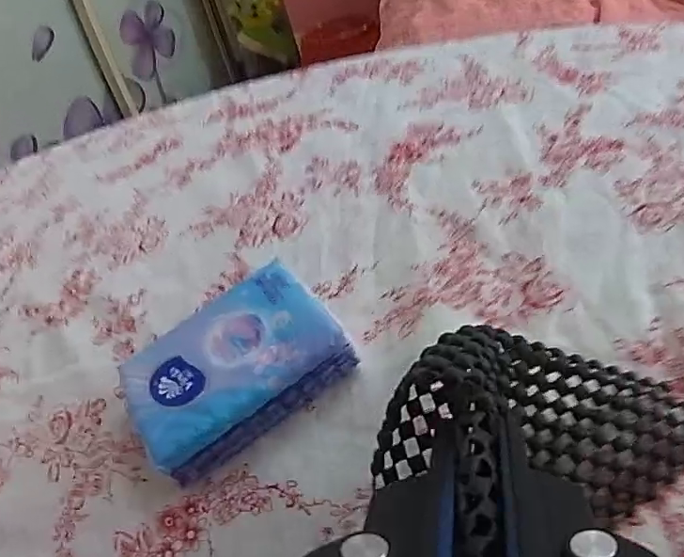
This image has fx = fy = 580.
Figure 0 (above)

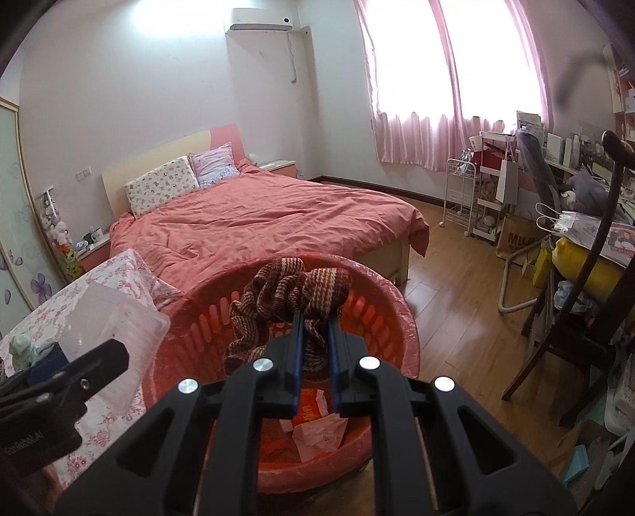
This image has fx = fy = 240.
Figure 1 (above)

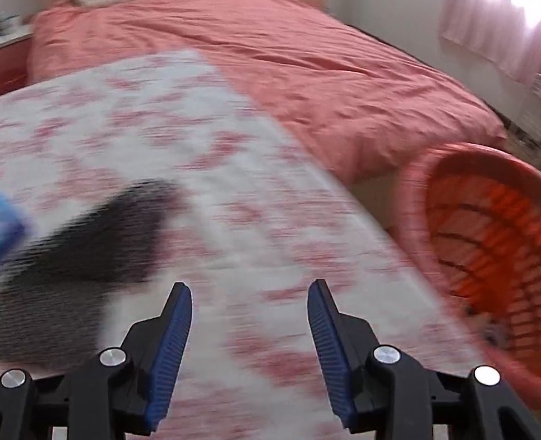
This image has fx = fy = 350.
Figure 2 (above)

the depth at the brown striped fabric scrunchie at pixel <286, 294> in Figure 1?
0.132m
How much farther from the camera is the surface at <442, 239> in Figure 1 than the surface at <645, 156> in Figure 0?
1.428m
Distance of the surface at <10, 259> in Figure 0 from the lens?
0.338m
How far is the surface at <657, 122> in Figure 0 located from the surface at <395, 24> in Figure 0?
1.146m
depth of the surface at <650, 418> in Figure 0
0.126m
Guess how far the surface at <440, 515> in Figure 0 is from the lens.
0.081m
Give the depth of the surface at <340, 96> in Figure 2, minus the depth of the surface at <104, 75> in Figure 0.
-0.778m
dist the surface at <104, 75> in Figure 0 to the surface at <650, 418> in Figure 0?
1.872m
